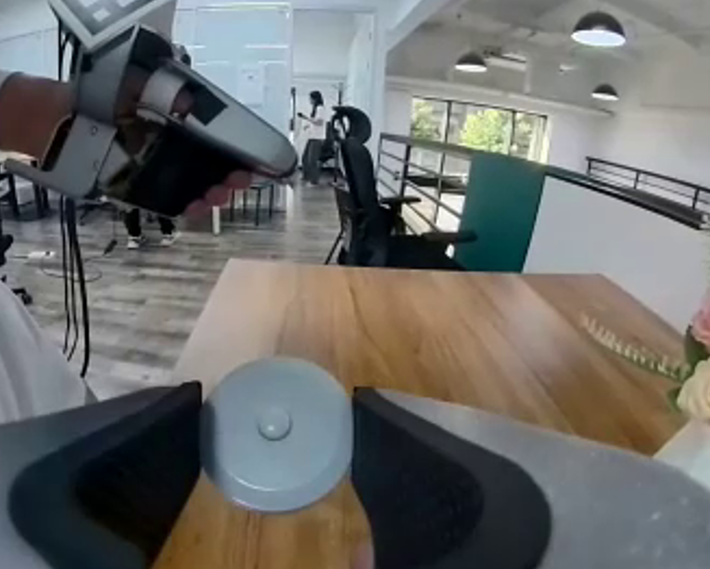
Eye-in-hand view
- From the camera, how far is the small round grey tape measure seen at (x=279, y=431), in metres? Roughly is fine.
- 0.1 metres
- Does the gap between the lens and the spot at (x=368, y=209) exceed 0.91 metres?
- Yes
- What depth would a depth sensor at the camera report for the spot at (x=292, y=216), in metres? Roughly is fine.
- 3.5 metres
- camera to the spot at (x=474, y=396) longer than camera to the spot at (x=491, y=51)?
- No
- How far is the spot at (x=224, y=511) from where the picture was taken, in metres? Roughly is fine.
- 0.3 metres
- I want to know how far the spot at (x=365, y=83) is from the camera. Give it in metres. Roughly is fine.
- 3.3 metres
- camera to the spot at (x=302, y=224) distance pls
Give it in metres. Roughly is fine.
- 3.3 metres
